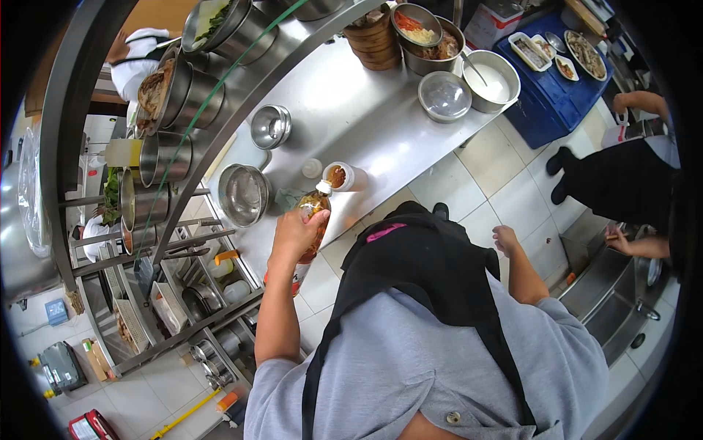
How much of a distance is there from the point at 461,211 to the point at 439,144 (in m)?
0.858

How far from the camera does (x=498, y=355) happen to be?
15.3 cm

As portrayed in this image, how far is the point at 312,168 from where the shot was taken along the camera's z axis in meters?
0.693

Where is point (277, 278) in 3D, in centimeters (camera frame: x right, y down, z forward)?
(-12.5, 10.0, 41.1)

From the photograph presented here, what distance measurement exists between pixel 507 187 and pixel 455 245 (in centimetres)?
125.6

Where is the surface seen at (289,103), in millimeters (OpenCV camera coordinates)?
(-196, -442, 716)

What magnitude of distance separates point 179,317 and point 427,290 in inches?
53.76

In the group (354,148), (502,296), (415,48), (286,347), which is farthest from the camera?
(354,148)

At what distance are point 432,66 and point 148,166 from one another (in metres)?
0.803

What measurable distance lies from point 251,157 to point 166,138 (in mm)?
487

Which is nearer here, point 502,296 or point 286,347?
point 502,296

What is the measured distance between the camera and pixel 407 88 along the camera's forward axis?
0.589 meters

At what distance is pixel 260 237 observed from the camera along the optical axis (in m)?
0.828

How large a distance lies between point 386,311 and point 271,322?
0.830ft

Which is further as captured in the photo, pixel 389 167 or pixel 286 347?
pixel 389 167

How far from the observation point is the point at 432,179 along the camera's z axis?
4.342ft

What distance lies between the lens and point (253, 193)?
2.534 ft

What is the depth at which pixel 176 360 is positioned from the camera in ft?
3.344

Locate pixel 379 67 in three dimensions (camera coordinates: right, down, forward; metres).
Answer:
(0.115, -0.509, 0.587)

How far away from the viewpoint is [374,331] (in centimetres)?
27.0

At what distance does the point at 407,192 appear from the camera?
1.391 m

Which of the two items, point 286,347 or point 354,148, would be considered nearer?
point 286,347

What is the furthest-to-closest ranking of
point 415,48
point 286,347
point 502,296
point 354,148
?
point 354,148 → point 415,48 → point 286,347 → point 502,296
